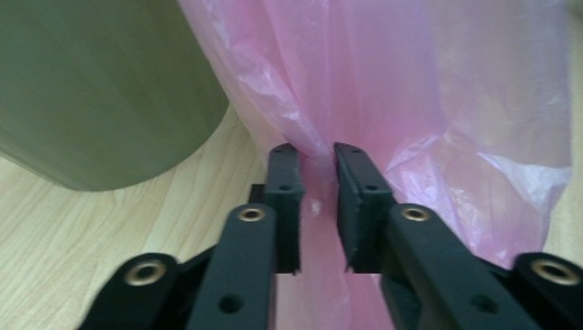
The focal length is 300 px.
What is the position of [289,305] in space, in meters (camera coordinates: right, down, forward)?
(-0.001, 0.068, 0.143)

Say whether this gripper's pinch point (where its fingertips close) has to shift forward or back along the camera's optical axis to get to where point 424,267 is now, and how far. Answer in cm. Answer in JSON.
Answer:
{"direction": "back", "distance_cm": 5.7}

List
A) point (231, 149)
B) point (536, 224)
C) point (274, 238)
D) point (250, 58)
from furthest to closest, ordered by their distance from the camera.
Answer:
point (231, 149) > point (536, 224) > point (250, 58) > point (274, 238)

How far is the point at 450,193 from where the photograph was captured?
170mm

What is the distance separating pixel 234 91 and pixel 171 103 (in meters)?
0.078

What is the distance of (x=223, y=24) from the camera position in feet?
0.341

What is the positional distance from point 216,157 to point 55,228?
0.109 metres

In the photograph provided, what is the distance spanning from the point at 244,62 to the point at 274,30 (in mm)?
17

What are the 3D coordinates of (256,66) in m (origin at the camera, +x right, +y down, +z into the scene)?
(-0.013, -0.035, 0.107)

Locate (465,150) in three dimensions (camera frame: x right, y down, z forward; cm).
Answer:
(10.7, -0.9, 18.2)

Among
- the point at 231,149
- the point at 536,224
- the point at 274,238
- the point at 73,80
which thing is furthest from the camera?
the point at 231,149

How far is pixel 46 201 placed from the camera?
0.655ft

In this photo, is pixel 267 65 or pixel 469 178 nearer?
pixel 267 65

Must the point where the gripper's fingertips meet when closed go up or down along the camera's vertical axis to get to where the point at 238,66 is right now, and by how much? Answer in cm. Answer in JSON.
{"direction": "up", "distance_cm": 4.3}

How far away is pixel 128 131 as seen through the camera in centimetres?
16.7

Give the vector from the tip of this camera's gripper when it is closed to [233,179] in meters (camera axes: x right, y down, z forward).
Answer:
(-0.048, 0.002, 0.083)

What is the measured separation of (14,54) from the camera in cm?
11.4

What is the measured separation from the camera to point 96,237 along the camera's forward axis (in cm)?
18.2

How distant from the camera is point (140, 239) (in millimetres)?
178

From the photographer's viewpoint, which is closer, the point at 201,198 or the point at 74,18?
the point at 74,18

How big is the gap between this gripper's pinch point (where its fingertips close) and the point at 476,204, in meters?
0.108

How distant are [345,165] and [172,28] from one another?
0.120 m

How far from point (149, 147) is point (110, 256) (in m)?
0.068

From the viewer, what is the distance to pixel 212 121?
8.49 inches

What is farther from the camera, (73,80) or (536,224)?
(536,224)

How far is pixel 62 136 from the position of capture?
0.152 m

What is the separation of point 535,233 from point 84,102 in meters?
0.235
